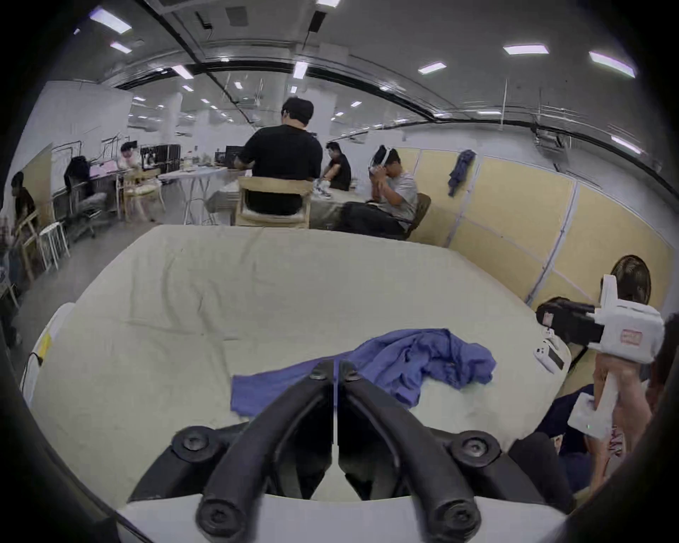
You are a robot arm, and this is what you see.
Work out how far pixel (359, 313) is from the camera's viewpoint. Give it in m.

The z-distance from the camera to pixel (359, 313) is 0.543 m.

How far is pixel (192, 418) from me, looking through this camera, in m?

The depth of pixel (192, 418) is 0.208 m.

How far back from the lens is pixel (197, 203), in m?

The camera is separated from pixel (197, 203) by 1.435 m.

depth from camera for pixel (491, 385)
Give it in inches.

Measured from the camera, pixel (491, 385) is 14.6 in away.

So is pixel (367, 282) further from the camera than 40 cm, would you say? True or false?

True

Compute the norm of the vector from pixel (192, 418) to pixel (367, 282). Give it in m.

A straight line from pixel (192, 418) to pixel (367, 282) would be 0.626 m long.

